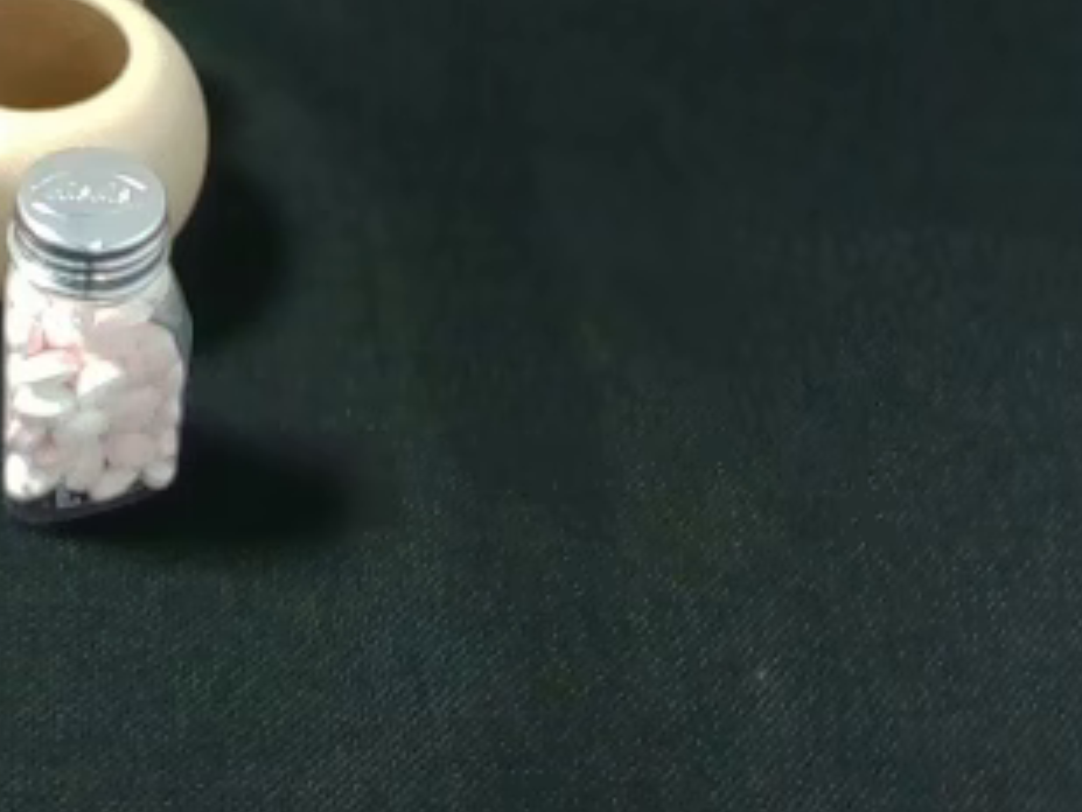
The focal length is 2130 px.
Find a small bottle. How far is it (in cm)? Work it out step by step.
Position in the image: (96, 327)
Edge pixels: (5, 334), (190, 334)
Size in the image = 190 - 5 = 185 px
Real size ≈ 3.9 cm
Depth = focal length * real size / size in the image = 2130 * 3.9 / 185 = 44.9 cm
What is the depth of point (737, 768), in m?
0.456
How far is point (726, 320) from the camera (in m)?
0.548
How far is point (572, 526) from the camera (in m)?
0.495
